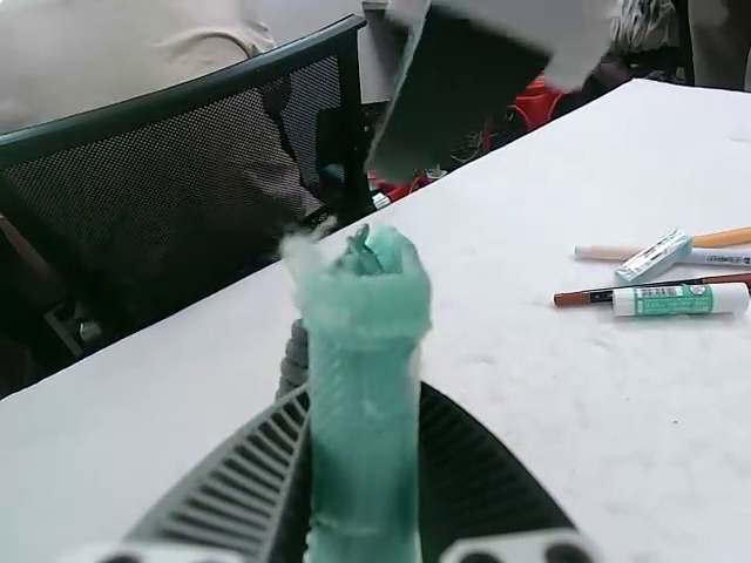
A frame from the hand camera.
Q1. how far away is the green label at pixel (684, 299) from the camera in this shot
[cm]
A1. Approximately 36.0 cm.

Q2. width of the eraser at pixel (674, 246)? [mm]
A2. Approximately 21 mm.

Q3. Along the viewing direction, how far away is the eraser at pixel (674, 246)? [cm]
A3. Approximately 39.9 cm.

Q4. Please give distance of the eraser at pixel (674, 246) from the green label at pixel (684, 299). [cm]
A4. Approximately 5.6 cm.

